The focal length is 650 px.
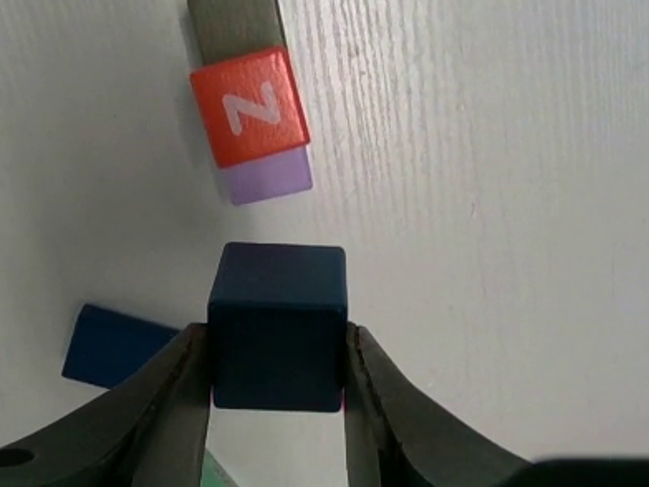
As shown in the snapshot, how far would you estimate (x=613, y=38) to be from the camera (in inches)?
10.26

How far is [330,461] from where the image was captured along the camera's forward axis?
1.006 ft

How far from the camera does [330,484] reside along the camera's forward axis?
311 mm

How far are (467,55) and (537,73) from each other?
30mm

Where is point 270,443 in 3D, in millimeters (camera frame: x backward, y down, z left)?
(-299, 93, 25)

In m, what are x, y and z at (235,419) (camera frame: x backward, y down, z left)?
(-0.293, 0.081, 0.041)

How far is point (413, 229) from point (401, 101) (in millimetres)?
53

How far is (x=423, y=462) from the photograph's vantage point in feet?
0.238

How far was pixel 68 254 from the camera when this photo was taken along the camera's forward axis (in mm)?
259

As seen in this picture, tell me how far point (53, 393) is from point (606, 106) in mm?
264

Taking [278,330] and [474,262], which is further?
[474,262]

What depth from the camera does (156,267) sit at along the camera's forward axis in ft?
0.872

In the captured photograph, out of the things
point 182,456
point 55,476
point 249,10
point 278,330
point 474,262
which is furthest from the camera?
point 474,262

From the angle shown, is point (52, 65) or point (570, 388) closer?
point (52, 65)

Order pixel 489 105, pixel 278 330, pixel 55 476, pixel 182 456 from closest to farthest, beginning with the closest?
1. pixel 55 476
2. pixel 182 456
3. pixel 278 330
4. pixel 489 105

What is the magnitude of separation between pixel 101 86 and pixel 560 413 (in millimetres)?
254

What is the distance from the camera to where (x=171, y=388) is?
10.2cm

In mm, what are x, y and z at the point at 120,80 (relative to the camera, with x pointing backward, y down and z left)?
(-242, -61, 76)

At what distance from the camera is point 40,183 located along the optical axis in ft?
0.818

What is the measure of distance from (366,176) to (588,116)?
94 mm

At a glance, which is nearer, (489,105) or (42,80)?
(42,80)

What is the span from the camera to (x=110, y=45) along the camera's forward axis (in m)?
0.237

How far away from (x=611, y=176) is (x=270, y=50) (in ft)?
0.545
